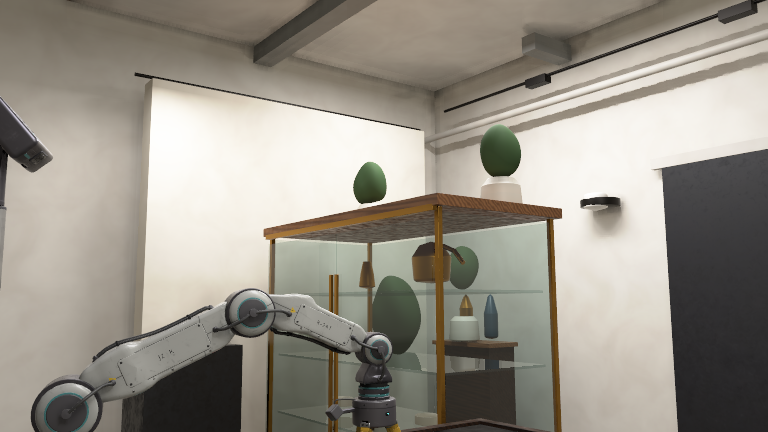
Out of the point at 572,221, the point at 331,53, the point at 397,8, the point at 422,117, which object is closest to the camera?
the point at 397,8

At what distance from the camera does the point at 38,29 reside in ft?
13.374

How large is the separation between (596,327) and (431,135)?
2184 millimetres

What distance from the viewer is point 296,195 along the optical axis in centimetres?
460.4

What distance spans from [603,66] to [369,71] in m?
1.901

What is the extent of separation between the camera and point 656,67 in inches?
158.36

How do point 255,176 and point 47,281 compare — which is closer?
point 47,281

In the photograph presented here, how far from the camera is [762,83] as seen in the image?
3704 millimetres

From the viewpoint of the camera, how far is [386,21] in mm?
4530

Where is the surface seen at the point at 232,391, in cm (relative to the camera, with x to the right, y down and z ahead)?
(-93.7, 108.6, 406.7)

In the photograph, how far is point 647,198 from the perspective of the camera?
422.1 cm

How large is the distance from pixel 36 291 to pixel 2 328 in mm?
268

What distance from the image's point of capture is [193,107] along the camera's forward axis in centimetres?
422.3

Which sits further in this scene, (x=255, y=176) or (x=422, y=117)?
(x=422, y=117)

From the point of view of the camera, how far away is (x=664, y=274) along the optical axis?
13.414 feet

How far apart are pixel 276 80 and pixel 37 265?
7.024 feet

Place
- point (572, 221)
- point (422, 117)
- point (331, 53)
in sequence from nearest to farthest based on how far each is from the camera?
point (572, 221)
point (331, 53)
point (422, 117)

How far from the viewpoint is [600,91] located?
457.1 cm

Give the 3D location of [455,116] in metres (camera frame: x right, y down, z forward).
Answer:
(0.627, -0.873, 5.766)

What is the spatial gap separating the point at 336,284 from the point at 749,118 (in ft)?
8.296

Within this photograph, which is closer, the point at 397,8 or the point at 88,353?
the point at 88,353

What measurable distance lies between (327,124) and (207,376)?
195.9 centimetres

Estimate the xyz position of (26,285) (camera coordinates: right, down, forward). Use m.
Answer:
(-2.112, 0.411, 3.884)
